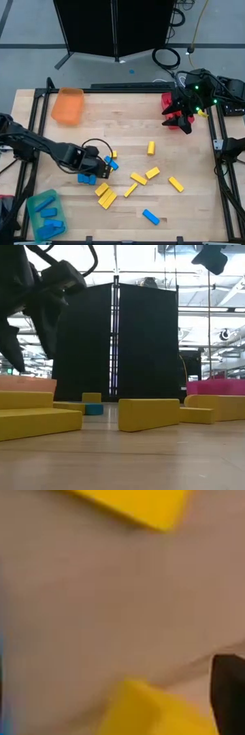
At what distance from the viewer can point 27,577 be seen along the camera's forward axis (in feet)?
0.519

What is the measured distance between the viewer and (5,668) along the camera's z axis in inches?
6.41

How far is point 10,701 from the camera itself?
0.166 metres

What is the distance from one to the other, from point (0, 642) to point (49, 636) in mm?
16

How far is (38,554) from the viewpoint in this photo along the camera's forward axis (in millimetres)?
158

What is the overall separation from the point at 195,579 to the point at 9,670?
70mm

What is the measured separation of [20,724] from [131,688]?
0.038 meters

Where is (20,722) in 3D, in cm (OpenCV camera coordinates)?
(-3.3, 3.6, 17.0)

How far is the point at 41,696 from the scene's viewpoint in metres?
0.171

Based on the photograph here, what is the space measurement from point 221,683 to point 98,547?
0.075m

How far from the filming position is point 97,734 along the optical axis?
18.2 cm

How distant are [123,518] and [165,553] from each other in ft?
0.082

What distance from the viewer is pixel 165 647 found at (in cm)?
18.6

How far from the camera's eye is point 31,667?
16.6 centimetres

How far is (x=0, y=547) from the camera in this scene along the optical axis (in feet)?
0.499

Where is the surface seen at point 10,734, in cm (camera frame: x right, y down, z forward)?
(-3.7, 3.9, 16.9)

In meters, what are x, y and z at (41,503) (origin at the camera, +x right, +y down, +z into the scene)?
(-0.024, -0.032, 0.154)
